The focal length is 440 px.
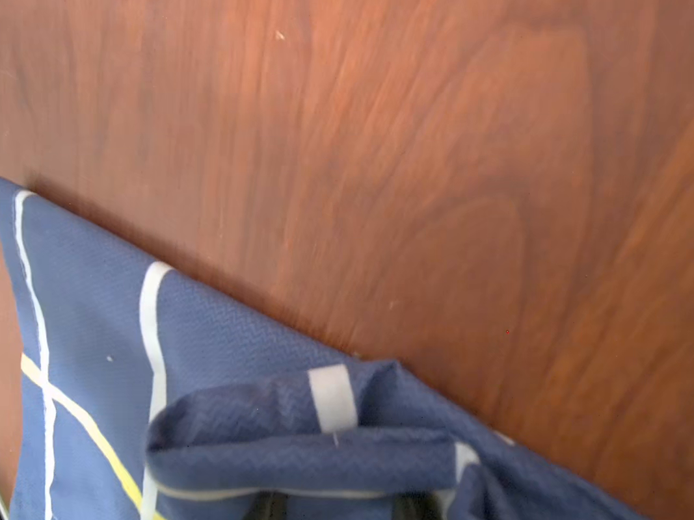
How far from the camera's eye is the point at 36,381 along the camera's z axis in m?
0.221

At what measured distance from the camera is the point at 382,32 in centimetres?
8.7

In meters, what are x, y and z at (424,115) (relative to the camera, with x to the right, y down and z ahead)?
(0.015, -0.026, 0.084)

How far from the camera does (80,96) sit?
163mm

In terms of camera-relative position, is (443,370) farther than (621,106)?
Yes

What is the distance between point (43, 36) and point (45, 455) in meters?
0.192

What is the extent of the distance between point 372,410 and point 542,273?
43 mm

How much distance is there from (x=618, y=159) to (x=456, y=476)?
0.057m

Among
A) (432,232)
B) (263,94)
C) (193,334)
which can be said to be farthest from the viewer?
(193,334)

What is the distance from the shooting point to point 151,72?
135 mm

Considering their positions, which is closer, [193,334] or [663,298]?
[663,298]

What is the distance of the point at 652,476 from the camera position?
70 mm

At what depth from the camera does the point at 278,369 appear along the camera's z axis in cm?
11.0

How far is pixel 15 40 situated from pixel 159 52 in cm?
11.0

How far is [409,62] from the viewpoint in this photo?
8.4 centimetres

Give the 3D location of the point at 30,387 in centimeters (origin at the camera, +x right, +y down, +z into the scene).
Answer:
(-16.6, 6.3, 22.8)

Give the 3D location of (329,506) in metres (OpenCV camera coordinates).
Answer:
(-0.004, 0.049, 0.093)

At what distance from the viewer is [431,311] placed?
89 millimetres

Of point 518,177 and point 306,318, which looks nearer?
point 518,177

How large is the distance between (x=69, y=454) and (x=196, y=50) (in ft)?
0.621

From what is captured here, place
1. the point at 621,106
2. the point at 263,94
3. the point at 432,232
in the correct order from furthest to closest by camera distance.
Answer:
the point at 263,94 > the point at 432,232 > the point at 621,106

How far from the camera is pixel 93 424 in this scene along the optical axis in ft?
0.606

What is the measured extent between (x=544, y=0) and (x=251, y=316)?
8.9 centimetres
